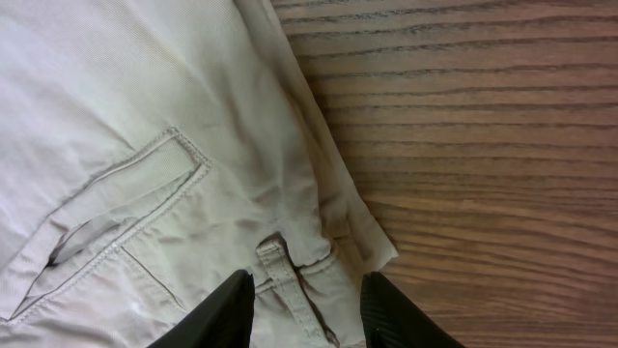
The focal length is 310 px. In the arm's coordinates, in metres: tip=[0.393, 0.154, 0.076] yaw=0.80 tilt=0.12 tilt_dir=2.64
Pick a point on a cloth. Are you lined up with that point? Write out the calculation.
Cloth: at (172, 163)
Where the gripper would land: (311, 197)
Error right in the picture: about -0.075 m
Error up in the picture: about 0.015 m
Picture right, in the arm's axes = (cos(yaw), sin(yaw)) = (cos(0.80), sin(0.80)) = (0.697, 0.717)
Picture up, in the arm's axes = (-sin(yaw), cos(yaw)) = (-0.717, 0.697)
Move = error right * picture right + error up * picture up = -0.075 * (0.697, 0.717) + 0.015 * (-0.717, 0.697) = (-0.063, -0.043) m
Target = tip + move = (0.393, 0.154) + (-0.063, -0.043) = (0.330, 0.111) m
Length of the move = sqrt((-0.063)^2 + (-0.043)^2) = 0.076 m
Lined up (within 0.02 m)? 0.076 >= 0.02, so no
